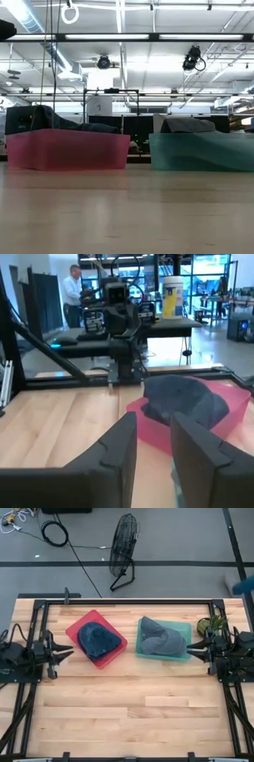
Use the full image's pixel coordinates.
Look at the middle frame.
What about the blue hat at 185,398, within 0.6 meters of the jaw tips? Return a boolean.
Answer: true
